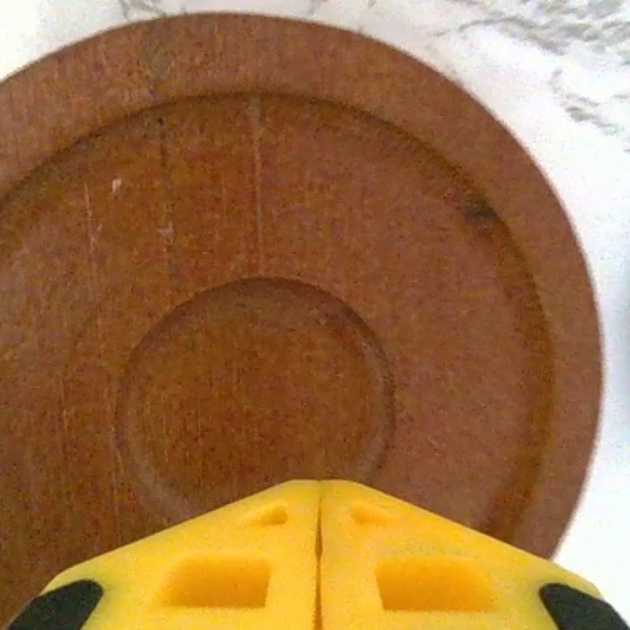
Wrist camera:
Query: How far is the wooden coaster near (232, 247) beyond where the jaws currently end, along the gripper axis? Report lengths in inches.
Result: 0.6 inches
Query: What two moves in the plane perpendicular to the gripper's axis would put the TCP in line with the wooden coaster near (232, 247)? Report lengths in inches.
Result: 0.5 inches to the left, 1.4 inches up
